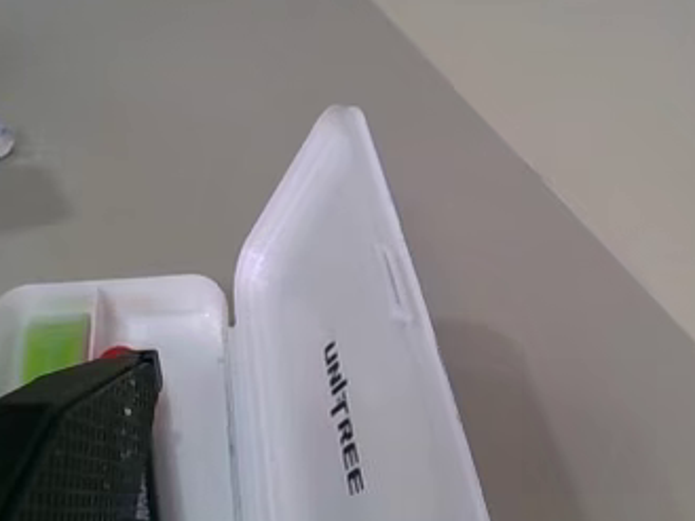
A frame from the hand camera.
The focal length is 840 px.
point (569,460) distance to camera (centimetres) = 27.3
distance to point (41,287) minus distance to point (588,484) (centimetres) = 4.2
point (212,271) depth (centimetres) = 33.9
real distance point (355,129) to point (569,460) (centimetres) = 13.0
point (275,285) depth (from camera) (centimetres) = 29.0
